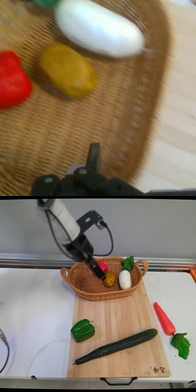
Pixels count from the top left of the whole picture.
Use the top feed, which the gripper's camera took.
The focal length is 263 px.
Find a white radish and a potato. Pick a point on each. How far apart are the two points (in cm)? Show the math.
White radish: pixel (99, 28), depth ≈ 33.6 cm
Potato: pixel (68, 75), depth ≈ 32.8 cm
Gap across the image ≈ 7.3 cm
Depth gap = 33.6 - 32.8 = 0.8 cm
Straight-line distance = √(gap across the image² + depth gap²) = √(7.3² + 0.8²) = 7.3 cm
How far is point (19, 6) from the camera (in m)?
0.37
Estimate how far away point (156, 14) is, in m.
0.34
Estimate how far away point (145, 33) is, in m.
0.36
